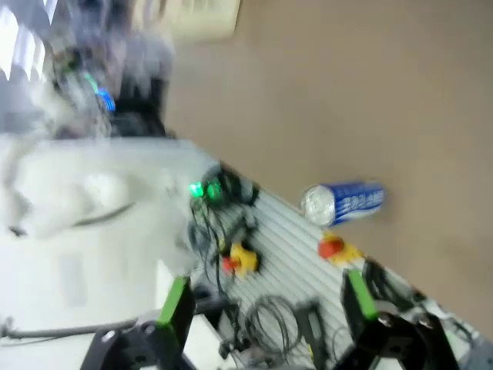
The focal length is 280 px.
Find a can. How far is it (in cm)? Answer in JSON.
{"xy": [343, 202], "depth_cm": 28.8}
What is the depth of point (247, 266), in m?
0.748
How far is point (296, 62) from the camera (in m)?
0.467
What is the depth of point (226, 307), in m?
0.923
